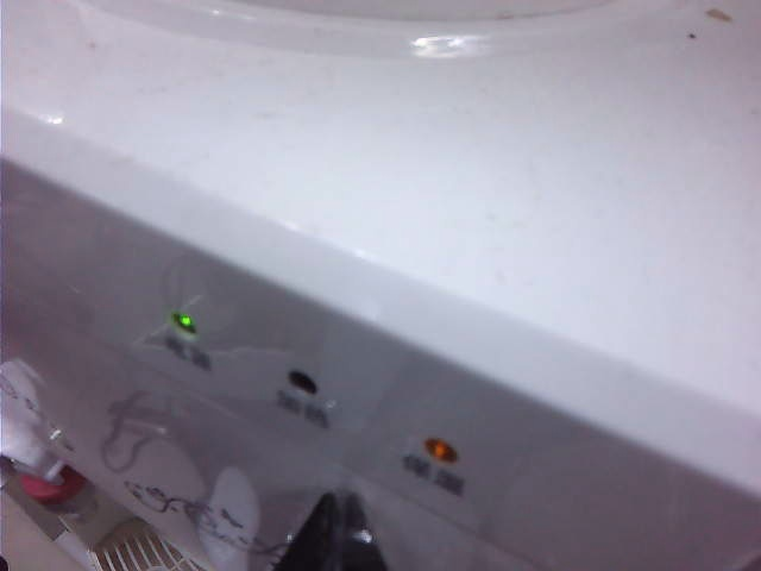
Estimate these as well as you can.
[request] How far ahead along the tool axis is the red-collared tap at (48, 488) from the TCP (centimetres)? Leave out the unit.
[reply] 8.9
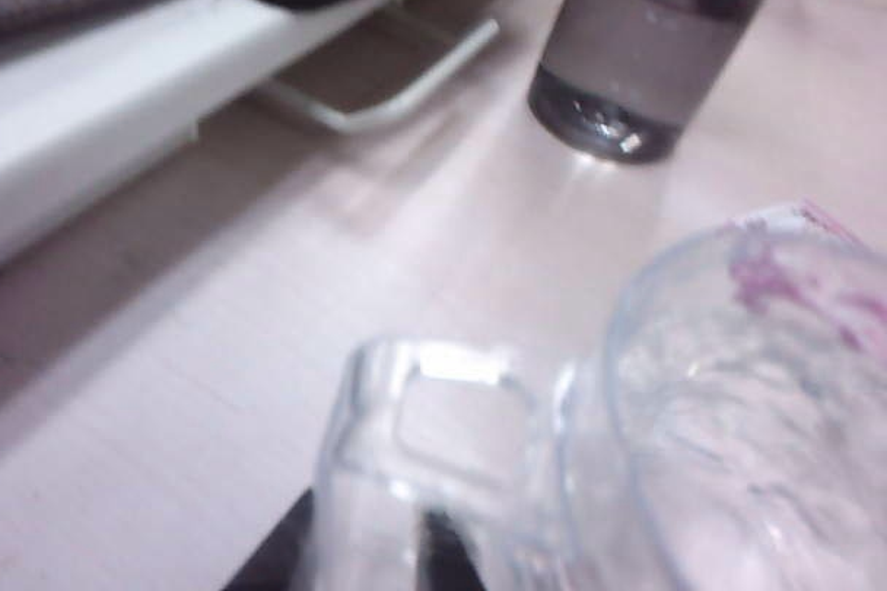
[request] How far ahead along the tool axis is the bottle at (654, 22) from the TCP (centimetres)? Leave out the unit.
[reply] 18.8
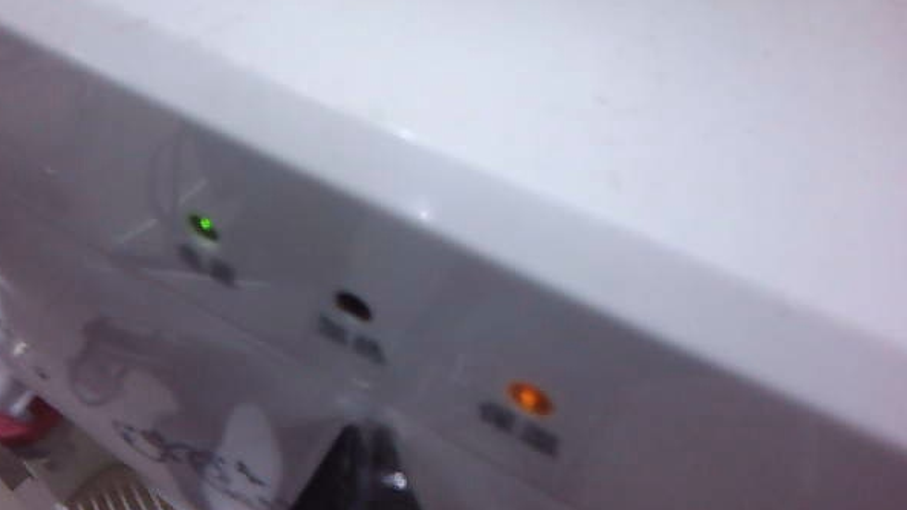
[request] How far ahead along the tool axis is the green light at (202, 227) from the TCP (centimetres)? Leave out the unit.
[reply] 1.3
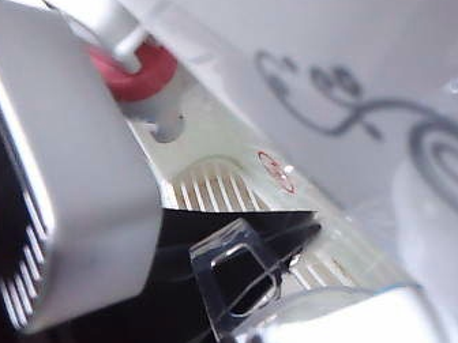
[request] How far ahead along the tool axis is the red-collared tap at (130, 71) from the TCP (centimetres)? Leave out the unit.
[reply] 8.5
